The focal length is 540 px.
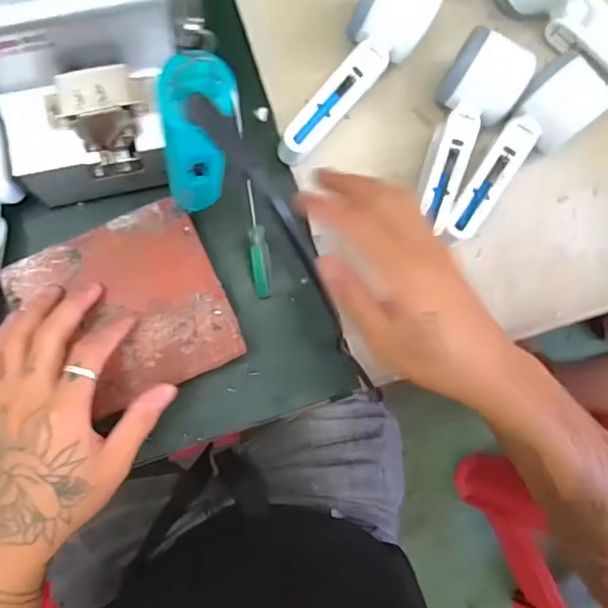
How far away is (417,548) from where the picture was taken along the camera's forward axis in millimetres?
1243

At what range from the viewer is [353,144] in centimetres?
46.7

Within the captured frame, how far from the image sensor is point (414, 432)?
1269 mm

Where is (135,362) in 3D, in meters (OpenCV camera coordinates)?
(-0.126, 0.044, 0.382)

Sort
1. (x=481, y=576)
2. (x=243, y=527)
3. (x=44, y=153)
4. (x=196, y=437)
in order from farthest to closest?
1. (x=481, y=576)
2. (x=243, y=527)
3. (x=196, y=437)
4. (x=44, y=153)

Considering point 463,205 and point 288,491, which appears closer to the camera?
point 463,205

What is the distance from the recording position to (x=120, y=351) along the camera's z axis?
15.06 inches

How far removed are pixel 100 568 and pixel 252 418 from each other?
270 millimetres

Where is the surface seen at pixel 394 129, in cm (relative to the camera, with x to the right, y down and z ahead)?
(7.2, -14.3, 47.8)

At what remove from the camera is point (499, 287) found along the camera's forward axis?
0.481 m

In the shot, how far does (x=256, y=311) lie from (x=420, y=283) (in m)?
0.143

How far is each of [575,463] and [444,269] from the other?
0.145 meters

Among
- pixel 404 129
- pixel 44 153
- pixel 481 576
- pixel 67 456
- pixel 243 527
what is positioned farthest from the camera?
pixel 481 576

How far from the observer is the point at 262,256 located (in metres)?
0.426

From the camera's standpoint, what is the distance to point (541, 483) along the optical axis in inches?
14.28

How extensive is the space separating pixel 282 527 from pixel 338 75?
0.421 metres

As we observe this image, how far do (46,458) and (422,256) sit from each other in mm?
264

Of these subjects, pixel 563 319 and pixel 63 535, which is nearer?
pixel 63 535

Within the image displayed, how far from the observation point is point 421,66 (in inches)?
19.44

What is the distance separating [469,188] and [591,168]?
0.131m

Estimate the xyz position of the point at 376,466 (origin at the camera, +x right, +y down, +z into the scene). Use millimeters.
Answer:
(77, 184, 599)

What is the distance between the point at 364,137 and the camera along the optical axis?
0.471m

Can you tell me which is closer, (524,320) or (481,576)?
(524,320)
